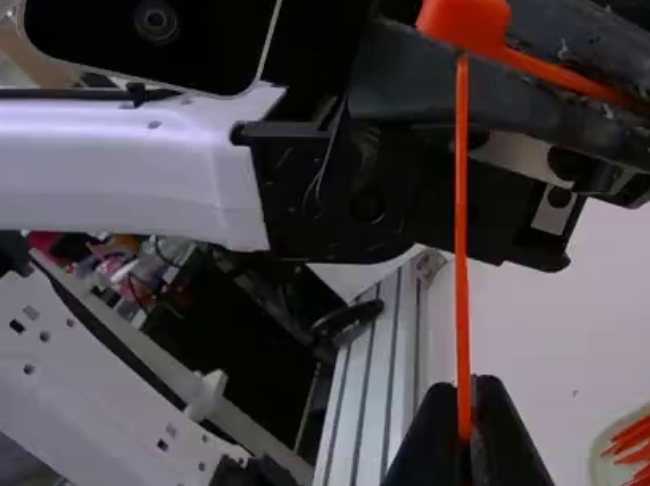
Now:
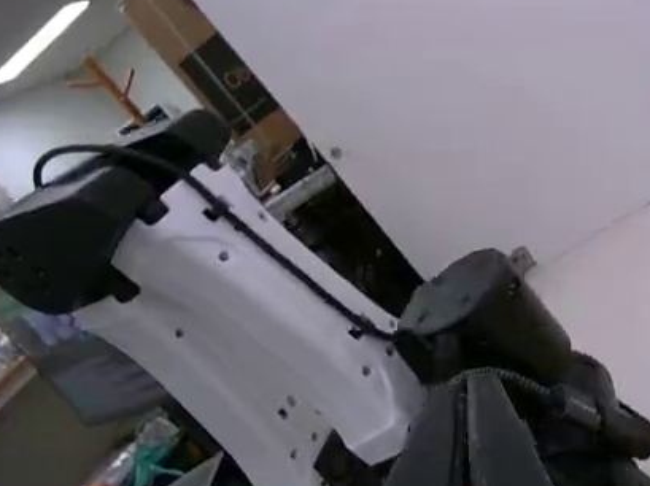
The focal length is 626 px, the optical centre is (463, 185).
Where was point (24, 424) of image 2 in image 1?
out of view
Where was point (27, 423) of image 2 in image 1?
out of view
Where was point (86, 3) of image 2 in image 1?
out of view
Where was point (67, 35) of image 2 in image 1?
out of view
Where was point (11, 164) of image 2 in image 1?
out of view
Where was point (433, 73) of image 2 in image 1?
hidden
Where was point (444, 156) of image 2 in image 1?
hidden
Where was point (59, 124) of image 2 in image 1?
out of view
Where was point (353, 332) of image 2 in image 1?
moved
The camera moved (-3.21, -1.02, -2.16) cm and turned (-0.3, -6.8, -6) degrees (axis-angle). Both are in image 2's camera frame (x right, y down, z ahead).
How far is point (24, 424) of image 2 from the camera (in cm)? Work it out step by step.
Match in image 1: out of view, so can't triangulate
Estimated depth ≈ 267.2 cm
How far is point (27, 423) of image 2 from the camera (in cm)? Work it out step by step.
Match in image 1: out of view, so can't triangulate
Estimated depth ≈ 267.9 cm
